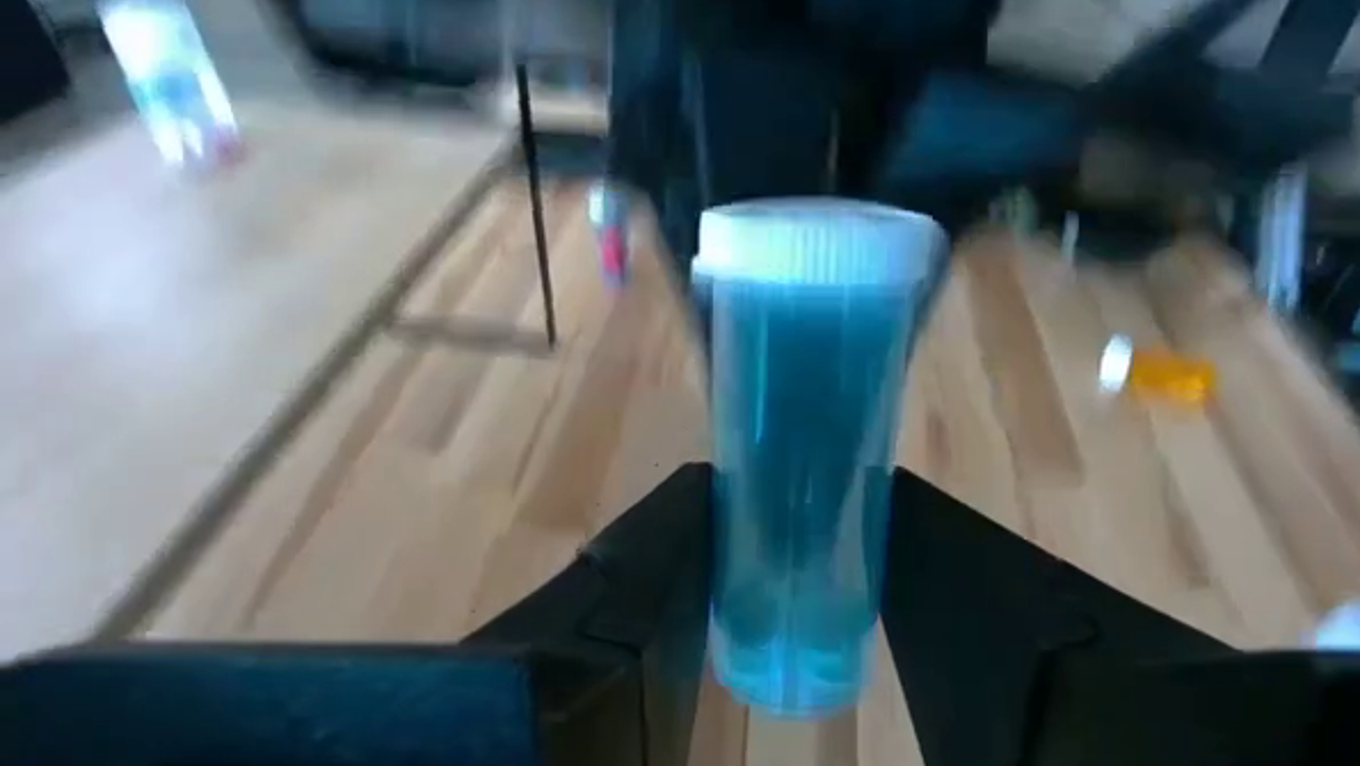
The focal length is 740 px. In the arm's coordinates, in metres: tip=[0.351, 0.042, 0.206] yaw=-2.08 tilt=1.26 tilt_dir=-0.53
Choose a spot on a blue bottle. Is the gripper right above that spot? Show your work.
Blue bottle: pixel (798, 449)
Where the gripper would land: (804, 501)
Gap right in the image ≈ -0.003 m
Gap up in the image ≈ -0.010 m (as if seen from straight overhead; perspective puts the point's pixel above the landing spot)
Image right, in the arm's axes = (cos(yaw), sin(yaw)) = (cos(-2.08), sin(-2.08)) = (-0.487, -0.873)
Image up, in the arm's axes = (-sin(yaw), cos(yaw)) = (0.873, -0.487)
Move = gap right × image right + gap up × image up = -0.003 × (-0.487, -0.873) + (-0.010) × (0.873, -0.487) = (-0.007, 0.007) m
Goal = tip + move = (0.351, 0.042) + (-0.007, 0.007) = (0.344, 0.049) m
Distance to move = √((-0.007)² + 0.007²) = 0.010 m
Lined up (within 0.02 m)? 0.010 < 0.02, so yes
